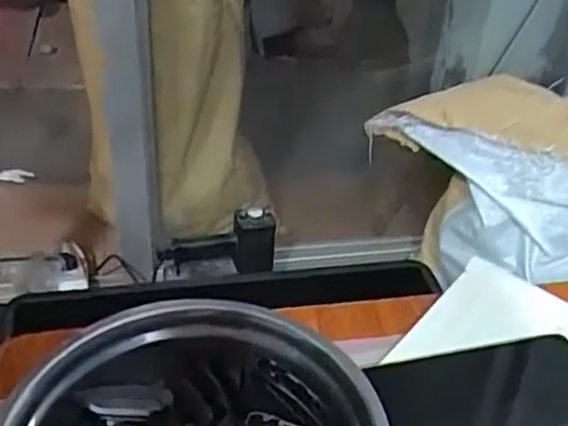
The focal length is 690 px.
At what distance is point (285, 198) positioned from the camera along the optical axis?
1478 mm

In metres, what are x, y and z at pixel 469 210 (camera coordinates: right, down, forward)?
(0.306, -0.004, 1.129)

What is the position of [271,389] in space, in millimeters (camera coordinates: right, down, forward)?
(-8, 104, 405)

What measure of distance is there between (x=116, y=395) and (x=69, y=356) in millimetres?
35

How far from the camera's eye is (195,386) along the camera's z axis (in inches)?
16.20

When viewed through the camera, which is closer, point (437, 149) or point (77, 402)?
point (77, 402)

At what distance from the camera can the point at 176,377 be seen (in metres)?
0.417

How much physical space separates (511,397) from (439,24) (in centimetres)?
103.2

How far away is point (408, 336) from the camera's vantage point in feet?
1.648

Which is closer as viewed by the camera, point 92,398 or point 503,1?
point 92,398

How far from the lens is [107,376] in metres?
0.418

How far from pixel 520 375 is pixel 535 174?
23.58 inches

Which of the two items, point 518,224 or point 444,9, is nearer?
point 518,224

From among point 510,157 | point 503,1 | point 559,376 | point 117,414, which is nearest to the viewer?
point 117,414

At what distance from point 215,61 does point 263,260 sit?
0.351m

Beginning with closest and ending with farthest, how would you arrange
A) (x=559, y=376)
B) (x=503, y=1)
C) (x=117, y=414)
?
(x=117, y=414)
(x=559, y=376)
(x=503, y=1)

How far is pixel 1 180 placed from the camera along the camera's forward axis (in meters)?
1.564

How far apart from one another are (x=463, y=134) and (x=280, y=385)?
77.2cm

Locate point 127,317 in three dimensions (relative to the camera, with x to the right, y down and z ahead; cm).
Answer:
(-9.6, 6.4, 42.8)

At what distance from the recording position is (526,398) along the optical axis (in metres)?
0.504

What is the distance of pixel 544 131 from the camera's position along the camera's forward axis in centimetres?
107.5

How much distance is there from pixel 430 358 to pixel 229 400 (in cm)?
15.7

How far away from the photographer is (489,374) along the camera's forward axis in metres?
0.490
